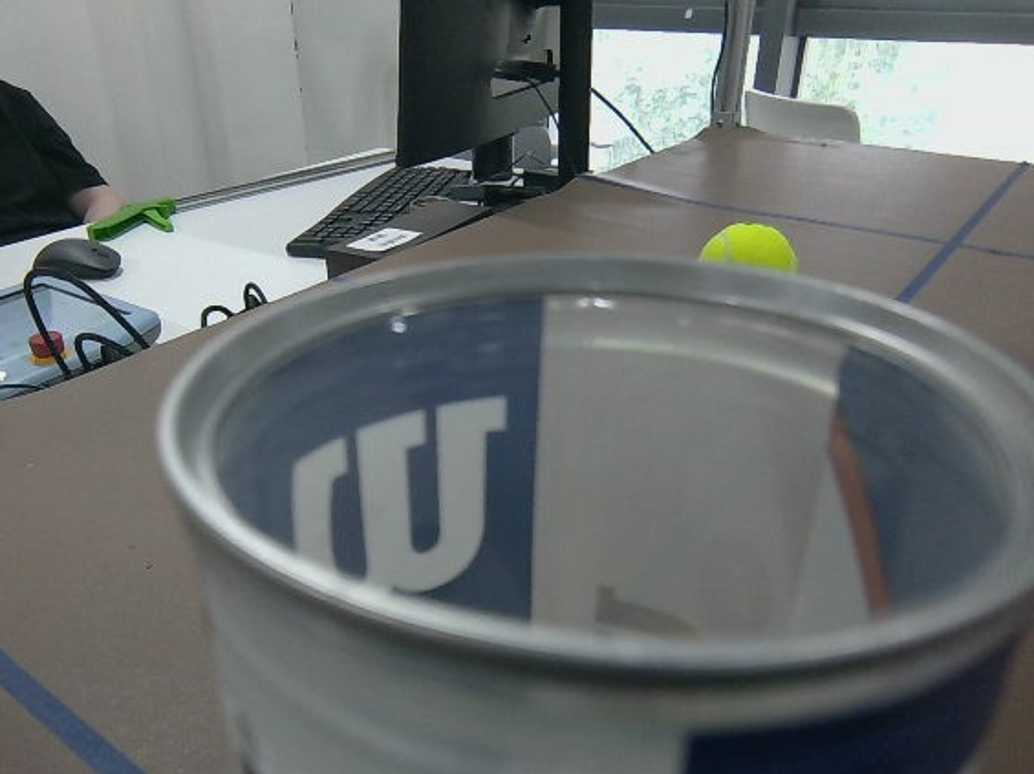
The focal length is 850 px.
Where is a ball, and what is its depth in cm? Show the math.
Position in the image: (760, 246)
Edges: (710, 239), (794, 250)
Span in the image = √((794 - 710)² + (250 - 239)²) = 85 px
Physical span ≈ 5.8 cm
Distance from the camera = focal length · physical span / span in the image = 850 · 5.8 / 85 = 58.0 cm
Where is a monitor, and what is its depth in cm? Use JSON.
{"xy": [487, 64], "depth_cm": 101.4}
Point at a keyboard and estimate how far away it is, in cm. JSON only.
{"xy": [381, 200], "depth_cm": 126.9}
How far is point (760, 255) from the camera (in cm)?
59.3
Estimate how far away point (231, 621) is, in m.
0.12
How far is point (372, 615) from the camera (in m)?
0.11
